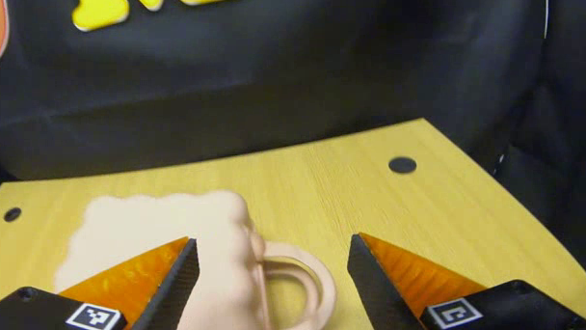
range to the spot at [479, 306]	75 mm
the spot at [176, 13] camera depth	418 mm
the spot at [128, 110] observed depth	507 mm
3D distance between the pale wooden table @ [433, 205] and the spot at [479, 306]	420 mm
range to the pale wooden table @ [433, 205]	459 mm
